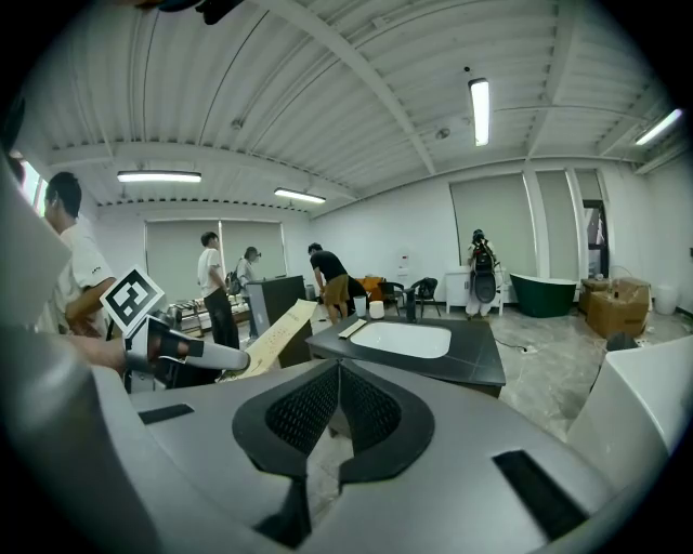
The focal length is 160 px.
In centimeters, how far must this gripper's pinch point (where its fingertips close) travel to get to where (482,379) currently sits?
53.4

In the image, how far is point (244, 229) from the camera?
150.38 inches

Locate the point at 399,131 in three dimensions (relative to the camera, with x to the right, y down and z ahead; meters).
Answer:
(0.752, -2.062, 1.797)

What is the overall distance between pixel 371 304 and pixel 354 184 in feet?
11.12

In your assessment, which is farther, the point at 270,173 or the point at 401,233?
the point at 401,233

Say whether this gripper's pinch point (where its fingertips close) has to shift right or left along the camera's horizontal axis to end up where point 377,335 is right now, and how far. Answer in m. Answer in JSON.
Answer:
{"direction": "right", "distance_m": 0.165}

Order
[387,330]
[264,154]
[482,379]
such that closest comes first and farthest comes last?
[482,379], [387,330], [264,154]

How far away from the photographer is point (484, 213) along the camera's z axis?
247.5 cm

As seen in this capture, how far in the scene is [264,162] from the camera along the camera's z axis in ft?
6.79

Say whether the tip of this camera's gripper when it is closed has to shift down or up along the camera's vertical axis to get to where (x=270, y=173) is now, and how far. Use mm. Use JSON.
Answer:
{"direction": "up", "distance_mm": 1685}

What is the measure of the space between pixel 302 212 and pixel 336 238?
146.6 cm

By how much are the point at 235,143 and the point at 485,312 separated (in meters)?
4.38

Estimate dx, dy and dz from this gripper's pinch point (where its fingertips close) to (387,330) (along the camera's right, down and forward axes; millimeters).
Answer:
(225, 230, 720)

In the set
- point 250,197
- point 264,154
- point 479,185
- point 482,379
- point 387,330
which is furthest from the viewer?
point 250,197

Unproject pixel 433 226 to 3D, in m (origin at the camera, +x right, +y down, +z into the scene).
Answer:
(1.815, -1.044, 3.064)

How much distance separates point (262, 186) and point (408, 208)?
3.17 m

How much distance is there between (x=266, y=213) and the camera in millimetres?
4073

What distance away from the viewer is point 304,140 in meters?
1.85

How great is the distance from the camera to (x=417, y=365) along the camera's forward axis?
0.51 metres

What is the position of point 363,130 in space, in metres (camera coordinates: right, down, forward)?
(0.238, -1.999, 1.777)

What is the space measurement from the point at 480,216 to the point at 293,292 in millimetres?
3517

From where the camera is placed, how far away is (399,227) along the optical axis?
3499mm

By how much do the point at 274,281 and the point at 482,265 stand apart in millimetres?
2731

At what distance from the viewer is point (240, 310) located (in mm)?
3187

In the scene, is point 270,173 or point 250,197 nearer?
point 270,173

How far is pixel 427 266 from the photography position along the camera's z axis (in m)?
3.25

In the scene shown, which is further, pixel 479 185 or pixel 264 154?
pixel 479 185
